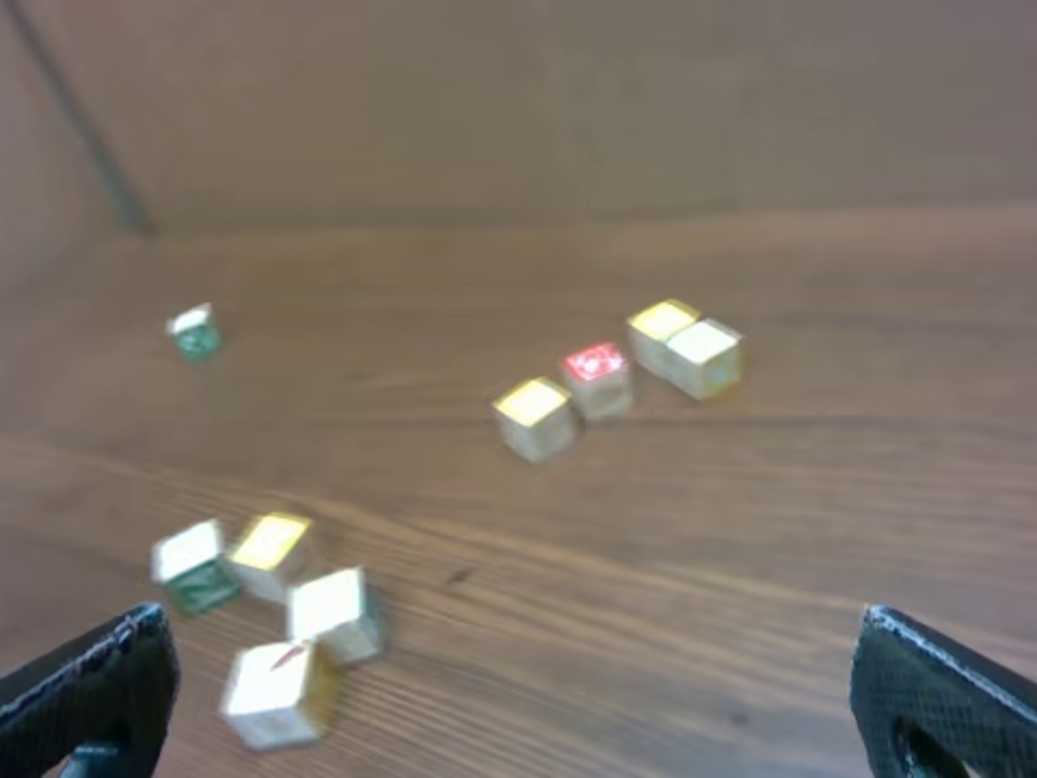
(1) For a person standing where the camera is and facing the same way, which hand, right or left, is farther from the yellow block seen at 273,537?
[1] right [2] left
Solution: [1]
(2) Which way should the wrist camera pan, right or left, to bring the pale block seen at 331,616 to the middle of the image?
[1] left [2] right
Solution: [1]
